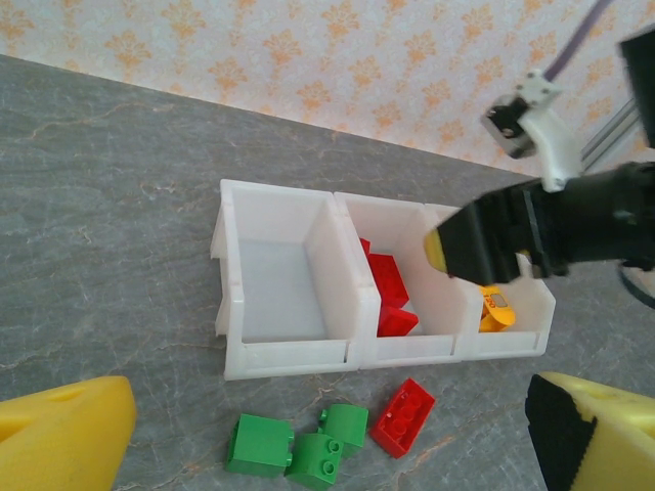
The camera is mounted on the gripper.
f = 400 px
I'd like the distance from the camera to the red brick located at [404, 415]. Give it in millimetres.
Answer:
Looks like 357 millimetres.
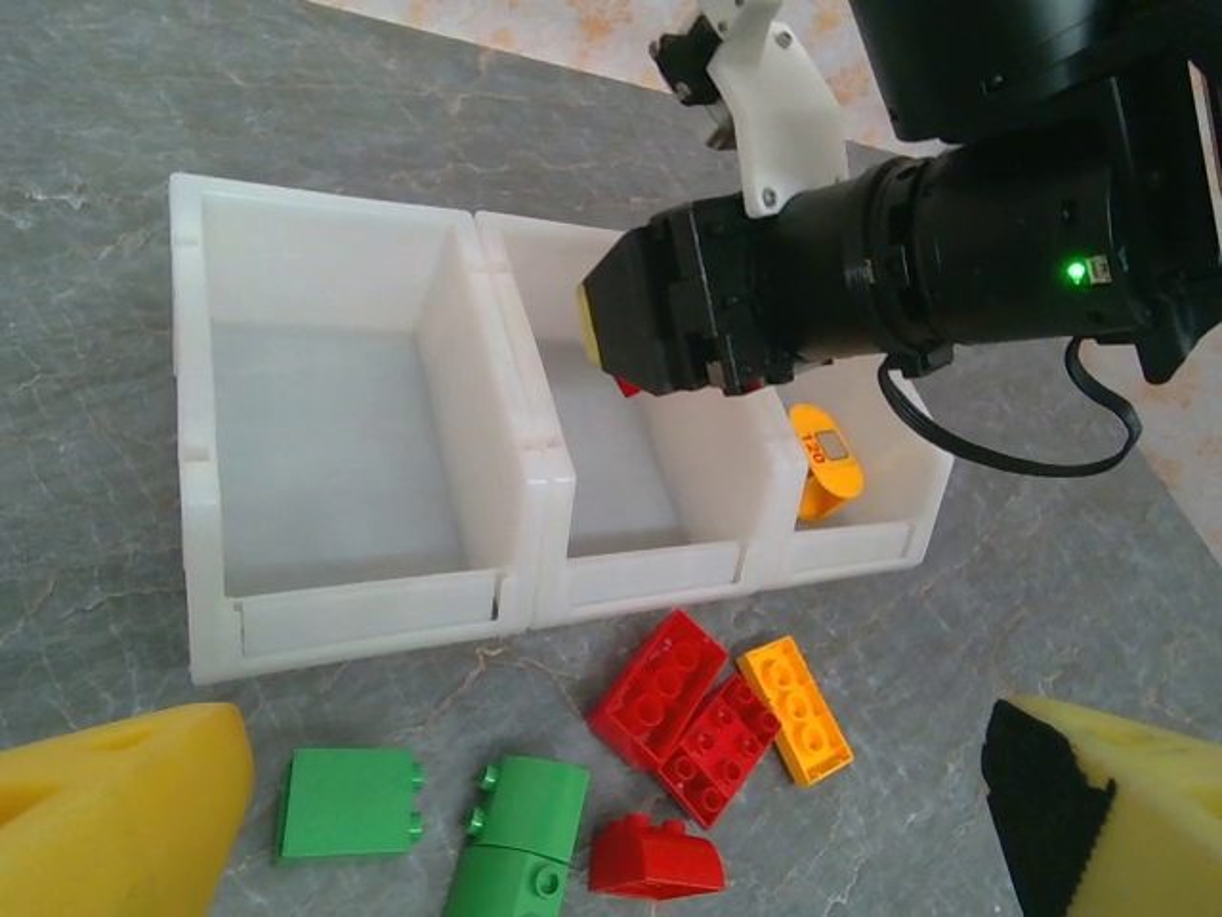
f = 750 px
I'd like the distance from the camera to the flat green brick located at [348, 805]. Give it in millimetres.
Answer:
Looks like 238 millimetres.
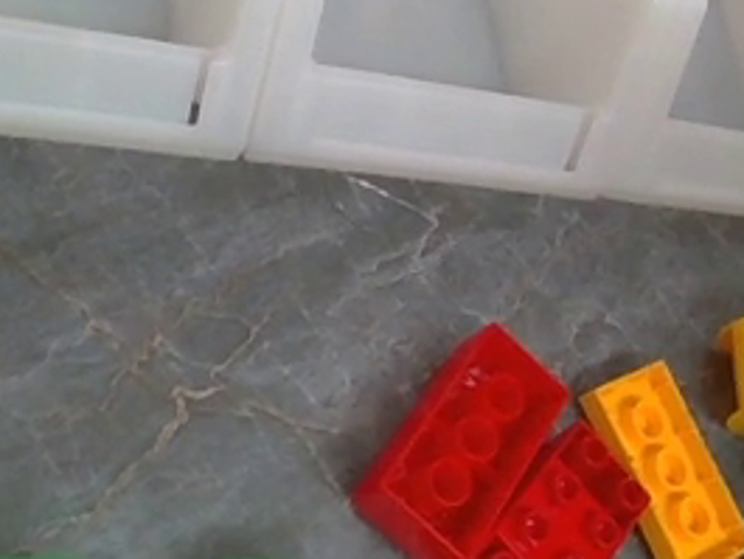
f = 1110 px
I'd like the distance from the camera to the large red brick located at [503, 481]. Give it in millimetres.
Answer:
Looks like 299 millimetres.
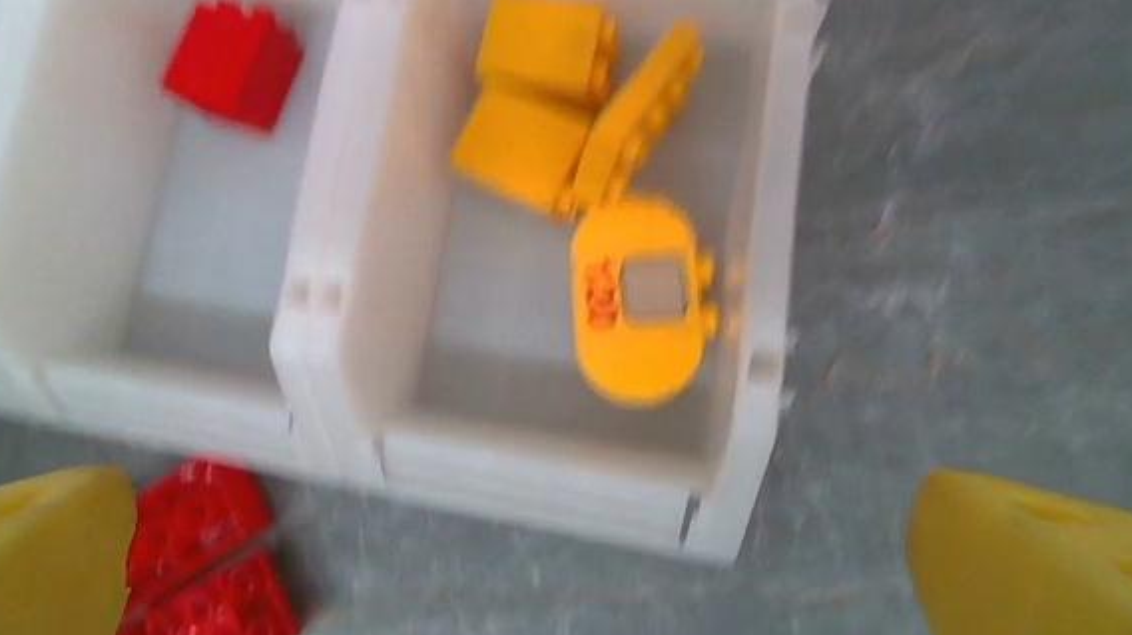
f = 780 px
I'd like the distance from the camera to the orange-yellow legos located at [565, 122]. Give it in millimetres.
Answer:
Looks like 252 millimetres.
